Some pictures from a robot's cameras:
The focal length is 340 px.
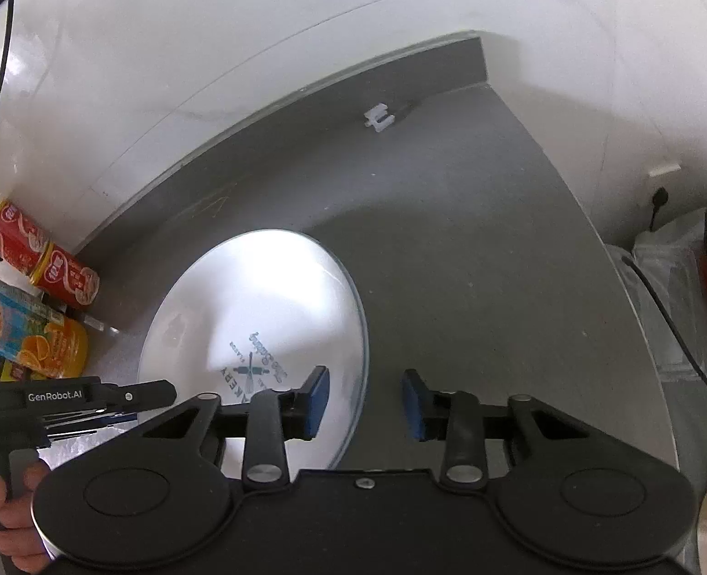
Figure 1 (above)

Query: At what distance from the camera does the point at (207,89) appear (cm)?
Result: 24.4 centimeters
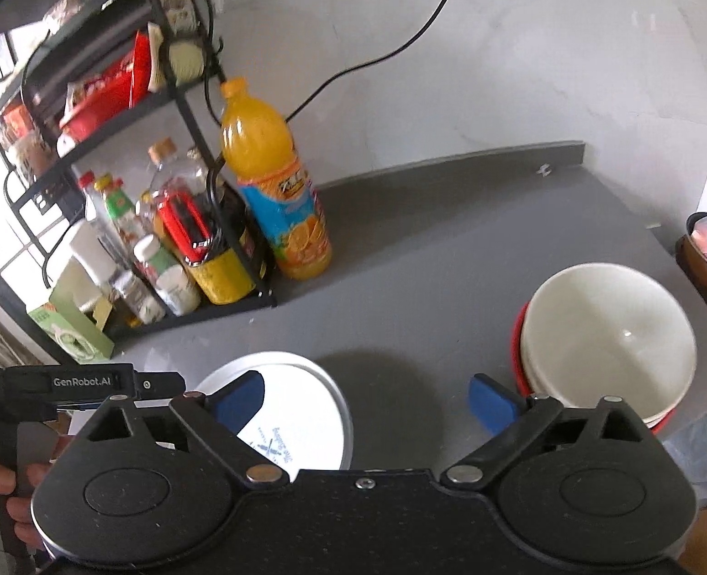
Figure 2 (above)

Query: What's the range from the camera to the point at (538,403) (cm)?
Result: 8.1 centimeters
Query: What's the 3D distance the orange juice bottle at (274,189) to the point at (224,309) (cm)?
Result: 19.8 centimeters
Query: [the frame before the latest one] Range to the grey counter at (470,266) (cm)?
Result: 18.4 centimeters
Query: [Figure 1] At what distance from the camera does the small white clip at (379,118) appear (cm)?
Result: 26.5 centimeters
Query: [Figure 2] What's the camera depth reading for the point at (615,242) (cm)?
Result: 39.1 centimeters
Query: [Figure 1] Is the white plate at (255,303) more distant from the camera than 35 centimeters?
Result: no
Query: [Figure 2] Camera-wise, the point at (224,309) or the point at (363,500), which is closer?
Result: the point at (363,500)
